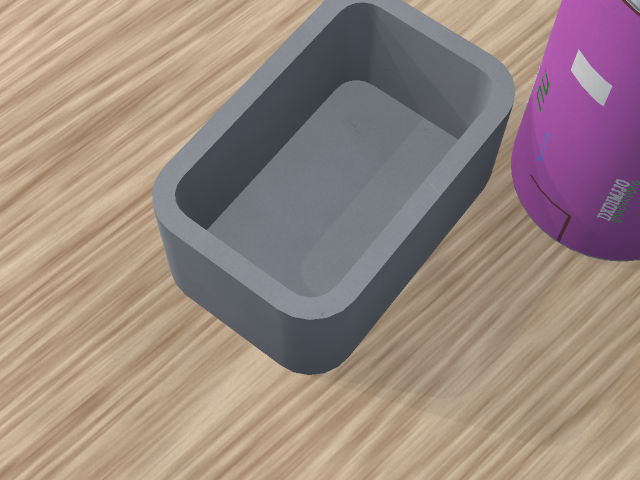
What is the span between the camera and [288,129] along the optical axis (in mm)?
359

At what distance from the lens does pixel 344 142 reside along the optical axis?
1.199 feet

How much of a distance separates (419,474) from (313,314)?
0.064 m

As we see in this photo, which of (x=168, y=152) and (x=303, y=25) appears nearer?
(x=303, y=25)

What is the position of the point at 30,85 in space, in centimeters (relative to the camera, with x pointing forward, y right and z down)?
(37.7, -10.1, -5.4)

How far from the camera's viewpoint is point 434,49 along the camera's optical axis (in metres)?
0.336

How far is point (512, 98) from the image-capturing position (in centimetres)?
32.3

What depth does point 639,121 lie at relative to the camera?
0.912ft

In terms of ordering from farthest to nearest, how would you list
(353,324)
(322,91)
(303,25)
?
(322,91) → (303,25) → (353,324)

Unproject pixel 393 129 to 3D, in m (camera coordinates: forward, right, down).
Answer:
(0.368, 0.025, -0.038)

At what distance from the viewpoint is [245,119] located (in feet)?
1.062

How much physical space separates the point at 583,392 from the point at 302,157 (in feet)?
0.390

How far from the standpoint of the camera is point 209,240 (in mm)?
301

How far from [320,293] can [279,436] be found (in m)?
0.047

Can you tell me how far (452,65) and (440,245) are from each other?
0.059 metres

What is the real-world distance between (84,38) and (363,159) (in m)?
0.112

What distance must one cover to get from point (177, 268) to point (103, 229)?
4.0 centimetres

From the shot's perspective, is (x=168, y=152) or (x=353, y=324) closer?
(x=353, y=324)

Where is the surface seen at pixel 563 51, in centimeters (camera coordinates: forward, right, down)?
(28.9, 6.5, -5.1)

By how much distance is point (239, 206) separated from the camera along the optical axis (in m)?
0.354

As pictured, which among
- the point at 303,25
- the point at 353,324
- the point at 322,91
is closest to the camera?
the point at 353,324

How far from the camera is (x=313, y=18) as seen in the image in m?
0.335

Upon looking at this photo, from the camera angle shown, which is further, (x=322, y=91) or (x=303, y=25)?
(x=322, y=91)
